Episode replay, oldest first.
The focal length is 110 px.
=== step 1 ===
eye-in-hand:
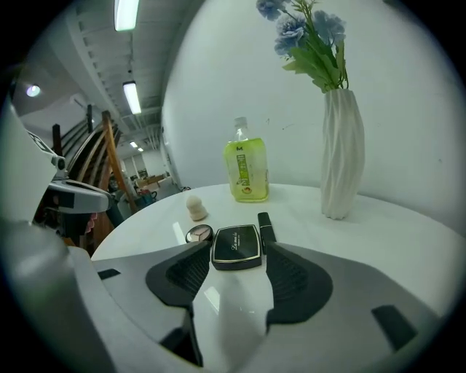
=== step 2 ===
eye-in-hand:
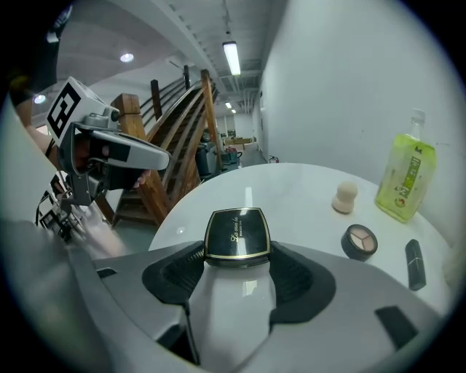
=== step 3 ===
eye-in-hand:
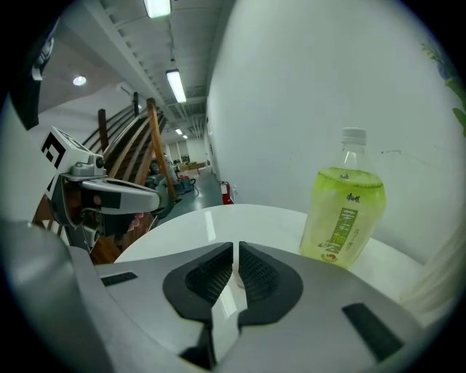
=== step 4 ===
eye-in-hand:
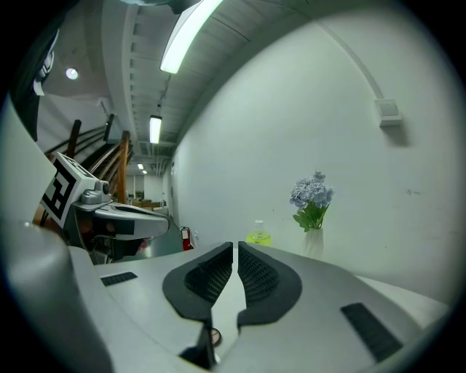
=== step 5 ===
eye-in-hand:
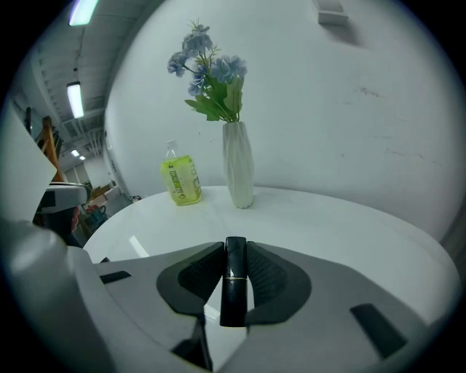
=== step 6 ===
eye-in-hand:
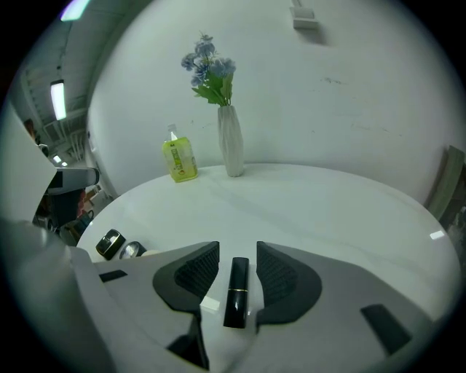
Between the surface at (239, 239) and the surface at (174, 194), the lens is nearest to the surface at (239, 239).
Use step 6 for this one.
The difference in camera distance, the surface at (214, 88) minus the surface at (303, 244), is 3.1 inches.
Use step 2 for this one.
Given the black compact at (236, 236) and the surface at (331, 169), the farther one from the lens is the surface at (331, 169).
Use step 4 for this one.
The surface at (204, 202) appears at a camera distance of 48.5 inches.
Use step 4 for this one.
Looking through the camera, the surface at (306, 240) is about 11.4 inches away.
